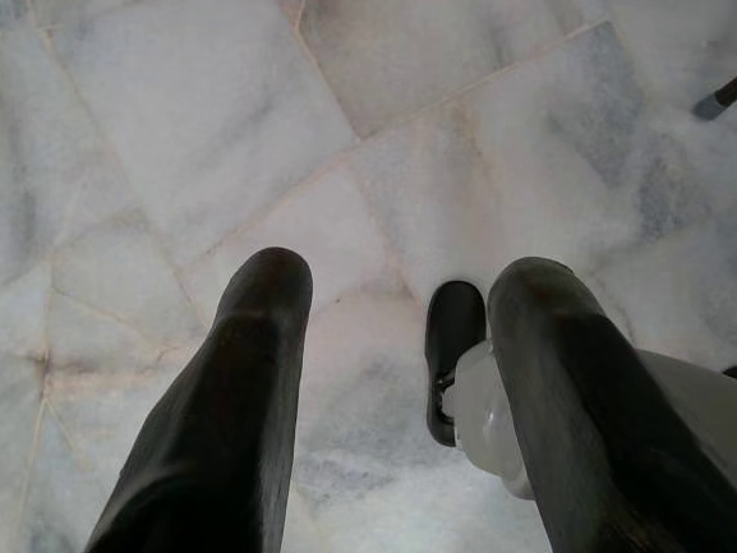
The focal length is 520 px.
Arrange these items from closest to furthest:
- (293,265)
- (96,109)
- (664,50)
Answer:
(293,265) → (664,50) → (96,109)

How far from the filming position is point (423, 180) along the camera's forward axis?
643 mm

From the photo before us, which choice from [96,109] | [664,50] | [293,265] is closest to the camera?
[293,265]

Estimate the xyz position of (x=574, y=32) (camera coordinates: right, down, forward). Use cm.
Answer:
(25.5, -30.3, 63.1)

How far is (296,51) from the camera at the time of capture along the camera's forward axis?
65.6cm

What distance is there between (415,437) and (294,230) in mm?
300

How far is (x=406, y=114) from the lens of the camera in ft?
2.117

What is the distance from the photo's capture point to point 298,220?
656 millimetres

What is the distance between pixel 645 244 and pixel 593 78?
0.702 ft

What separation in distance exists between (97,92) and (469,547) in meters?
0.760

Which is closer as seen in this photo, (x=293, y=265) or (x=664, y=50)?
(x=293, y=265)

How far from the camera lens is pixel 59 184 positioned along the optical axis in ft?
2.252

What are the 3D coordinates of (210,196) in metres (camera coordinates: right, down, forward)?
(-0.207, -0.105, 0.667)

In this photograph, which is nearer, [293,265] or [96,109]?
[293,265]

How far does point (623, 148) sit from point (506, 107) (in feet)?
0.496

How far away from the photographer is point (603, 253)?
24.73 inches

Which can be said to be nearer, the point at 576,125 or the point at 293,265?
the point at 293,265

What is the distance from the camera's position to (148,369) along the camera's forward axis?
0.673m

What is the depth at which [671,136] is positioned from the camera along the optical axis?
622 mm

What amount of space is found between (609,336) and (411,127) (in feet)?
1.977

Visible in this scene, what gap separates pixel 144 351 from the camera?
0.674 meters

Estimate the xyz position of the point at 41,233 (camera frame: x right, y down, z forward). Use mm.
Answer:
(-443, -59, 688)

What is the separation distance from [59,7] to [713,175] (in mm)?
876
